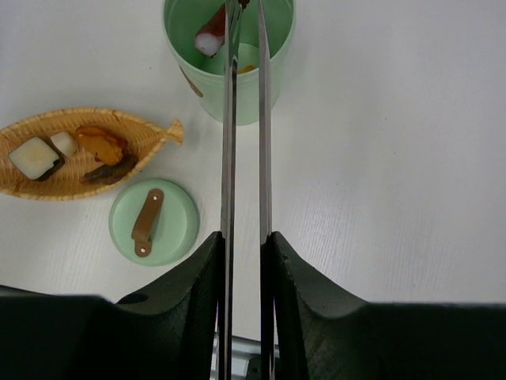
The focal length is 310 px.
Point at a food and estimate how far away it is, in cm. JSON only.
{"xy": [34, 157], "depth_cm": 35.7}
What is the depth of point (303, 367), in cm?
6.3
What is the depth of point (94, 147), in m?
0.36
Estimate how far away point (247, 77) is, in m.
0.24
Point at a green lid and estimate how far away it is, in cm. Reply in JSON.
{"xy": [175, 229], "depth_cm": 36.8}
